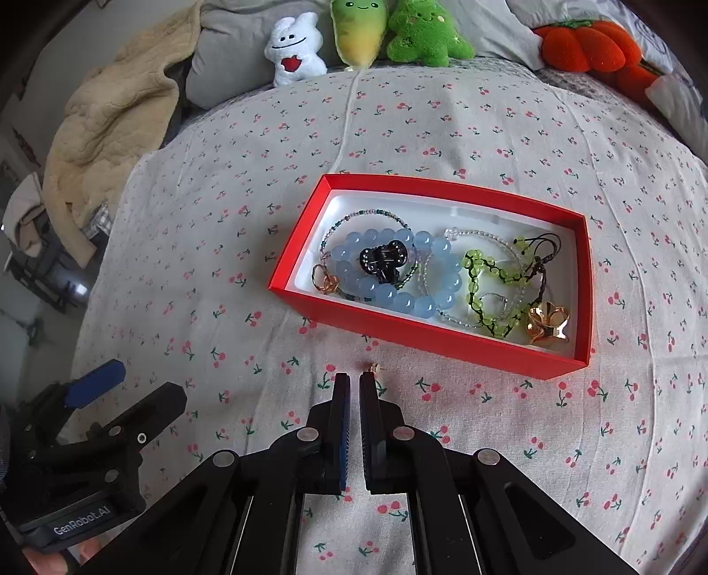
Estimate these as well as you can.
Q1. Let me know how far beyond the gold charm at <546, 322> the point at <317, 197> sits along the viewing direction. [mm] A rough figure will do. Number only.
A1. 63

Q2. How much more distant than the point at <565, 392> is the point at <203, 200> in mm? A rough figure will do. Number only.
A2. 161

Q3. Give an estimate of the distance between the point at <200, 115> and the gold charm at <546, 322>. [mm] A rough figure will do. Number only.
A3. 911

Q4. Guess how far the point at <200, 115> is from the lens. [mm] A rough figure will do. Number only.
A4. 548

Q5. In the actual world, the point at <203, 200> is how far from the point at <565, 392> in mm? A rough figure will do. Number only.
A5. 416

